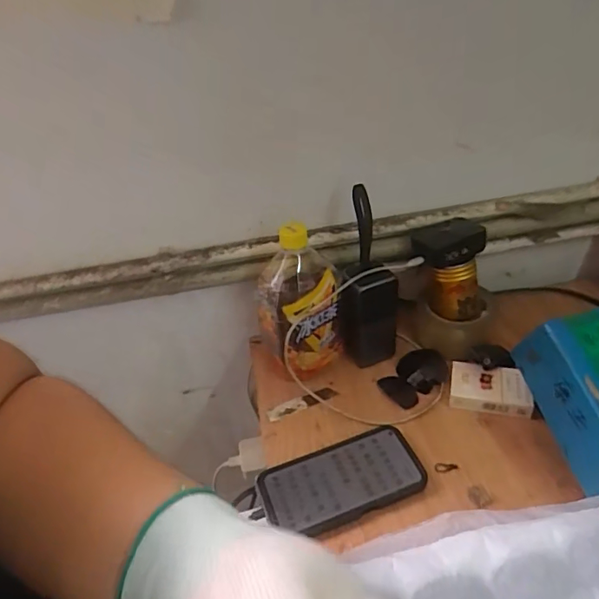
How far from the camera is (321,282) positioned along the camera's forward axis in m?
0.579

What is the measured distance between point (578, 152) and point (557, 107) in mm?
127

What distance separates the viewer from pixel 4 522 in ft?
0.828

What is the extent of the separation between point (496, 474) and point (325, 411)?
19.5cm

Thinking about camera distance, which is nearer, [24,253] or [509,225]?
[509,225]

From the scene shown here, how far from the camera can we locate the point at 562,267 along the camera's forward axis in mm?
786

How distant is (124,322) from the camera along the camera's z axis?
2.194 feet

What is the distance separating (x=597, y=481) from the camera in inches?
17.69

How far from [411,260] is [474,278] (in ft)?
0.264

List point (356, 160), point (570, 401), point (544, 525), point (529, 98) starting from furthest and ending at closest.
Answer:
point (356, 160) > point (529, 98) > point (570, 401) > point (544, 525)

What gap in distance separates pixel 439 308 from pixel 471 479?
0.223 m

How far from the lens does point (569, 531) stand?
1.168ft

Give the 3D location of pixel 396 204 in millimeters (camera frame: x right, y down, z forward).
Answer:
(144, -141, 763)

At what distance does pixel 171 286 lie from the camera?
63.5cm

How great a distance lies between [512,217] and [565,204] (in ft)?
0.254

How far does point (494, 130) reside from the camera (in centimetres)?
59.1

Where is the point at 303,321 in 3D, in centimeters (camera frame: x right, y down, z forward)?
(0.4, 2.5, 58.1)

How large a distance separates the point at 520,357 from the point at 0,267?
2.555 ft

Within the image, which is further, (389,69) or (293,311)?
(293,311)

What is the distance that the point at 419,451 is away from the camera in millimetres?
560

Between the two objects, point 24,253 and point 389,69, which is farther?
point 24,253

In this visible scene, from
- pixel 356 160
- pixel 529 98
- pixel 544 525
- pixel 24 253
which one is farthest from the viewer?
pixel 24 253

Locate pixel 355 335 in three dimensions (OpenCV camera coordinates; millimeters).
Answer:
(72, 47, 663)
